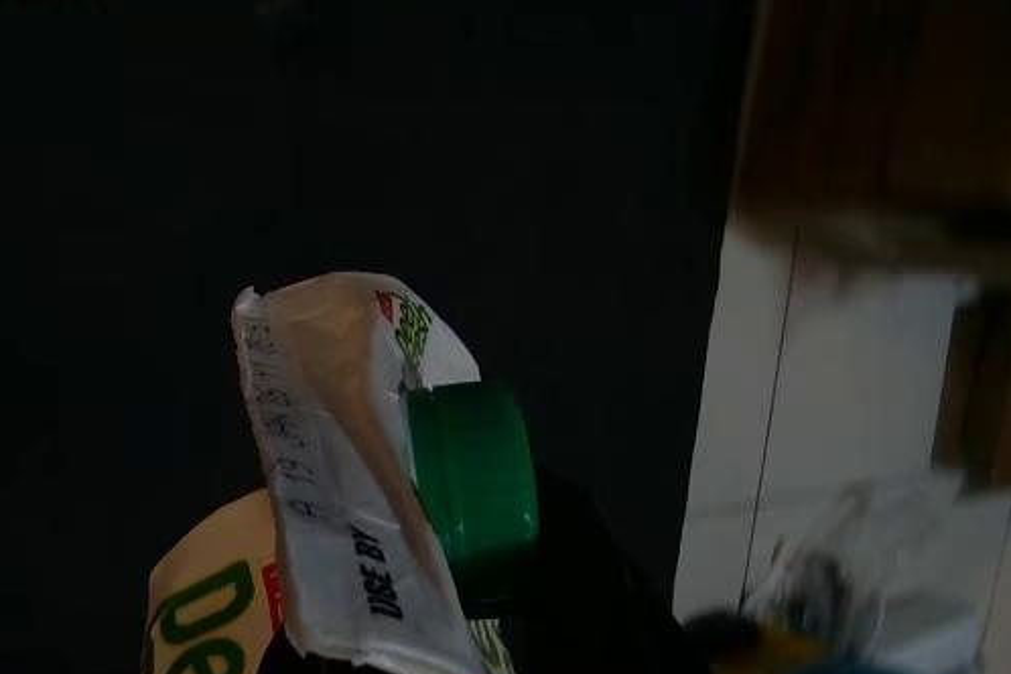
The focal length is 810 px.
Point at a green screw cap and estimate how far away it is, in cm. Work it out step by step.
Pixel: (463, 474)
Edges: (464, 385), (492, 611)
Apparent size = sqrt((492 - 464)^2 + (611 - 385)^2) = 228 px
Real size: about 2.6 cm
Depth = focal length * real size / apparent size = 810 * 2.6 / 228 = 9.2 cm
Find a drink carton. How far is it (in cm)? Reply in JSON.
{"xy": [333, 496], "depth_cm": 7.4}
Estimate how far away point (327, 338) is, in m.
0.104
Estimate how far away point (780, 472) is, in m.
0.944
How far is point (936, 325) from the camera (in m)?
1.007
